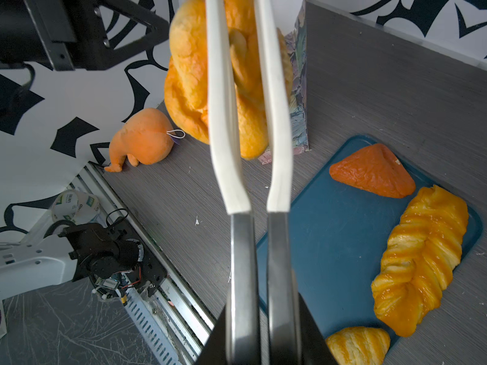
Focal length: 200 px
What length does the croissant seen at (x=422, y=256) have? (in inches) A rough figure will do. 9 inches
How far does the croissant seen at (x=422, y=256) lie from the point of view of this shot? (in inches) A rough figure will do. 13 inches
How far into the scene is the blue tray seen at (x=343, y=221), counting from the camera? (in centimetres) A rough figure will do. 39 centimetres
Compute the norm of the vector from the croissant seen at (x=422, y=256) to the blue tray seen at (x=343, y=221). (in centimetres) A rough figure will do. 13 centimetres
